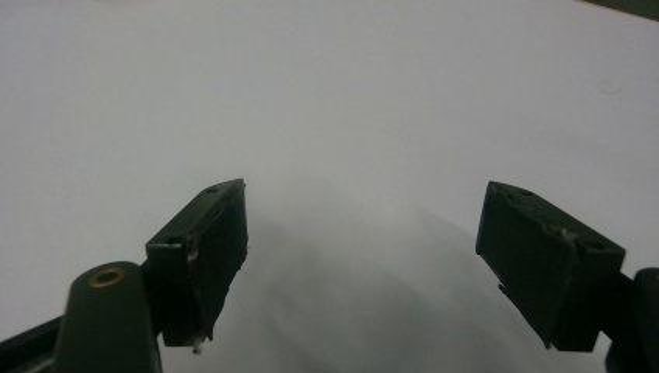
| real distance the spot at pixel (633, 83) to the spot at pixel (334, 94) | 205 millimeters. |
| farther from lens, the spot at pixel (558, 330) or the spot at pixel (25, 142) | The spot at pixel (25, 142). |
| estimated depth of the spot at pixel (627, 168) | 179 millimeters. |
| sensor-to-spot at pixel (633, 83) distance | 228 millimeters. |
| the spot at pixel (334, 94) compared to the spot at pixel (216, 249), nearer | The spot at pixel (216, 249). |
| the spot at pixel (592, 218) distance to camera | 158 millimeters. |
